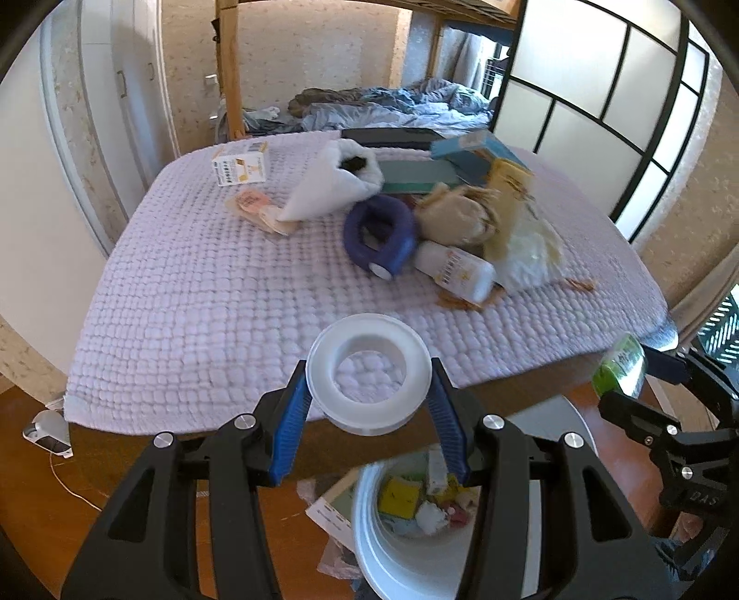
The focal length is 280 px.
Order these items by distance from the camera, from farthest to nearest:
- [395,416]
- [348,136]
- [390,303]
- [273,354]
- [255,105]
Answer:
1. [255,105]
2. [348,136]
3. [390,303]
4. [273,354]
5. [395,416]

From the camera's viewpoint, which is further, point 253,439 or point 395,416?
point 395,416

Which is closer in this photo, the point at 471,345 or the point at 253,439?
the point at 253,439

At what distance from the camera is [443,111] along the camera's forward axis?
1674 mm

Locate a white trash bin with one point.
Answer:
(393, 549)

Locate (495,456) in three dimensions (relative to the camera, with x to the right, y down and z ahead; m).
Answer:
(0.035, 0.042, 0.063)

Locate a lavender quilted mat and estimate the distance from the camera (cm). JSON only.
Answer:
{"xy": [208, 296], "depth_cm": 19.1}

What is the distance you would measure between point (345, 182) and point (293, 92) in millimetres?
2654

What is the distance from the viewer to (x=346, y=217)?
214 mm

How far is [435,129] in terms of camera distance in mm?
1414

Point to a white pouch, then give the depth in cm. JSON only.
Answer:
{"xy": [333, 183], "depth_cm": 19.3}

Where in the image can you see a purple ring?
[379, 231]

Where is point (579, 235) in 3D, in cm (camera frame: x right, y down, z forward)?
(28.5, -8.9, 29.3)

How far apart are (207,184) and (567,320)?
414 millimetres

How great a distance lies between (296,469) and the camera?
0.441ft

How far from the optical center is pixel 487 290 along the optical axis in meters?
0.192

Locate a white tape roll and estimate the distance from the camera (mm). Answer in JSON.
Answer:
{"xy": [370, 380], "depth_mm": 166}

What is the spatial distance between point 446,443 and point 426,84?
118.93 inches

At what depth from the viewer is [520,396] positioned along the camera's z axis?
0.553ft

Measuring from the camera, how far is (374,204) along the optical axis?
0.214m

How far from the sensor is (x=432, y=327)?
19.2 centimetres

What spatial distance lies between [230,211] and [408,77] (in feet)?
9.774
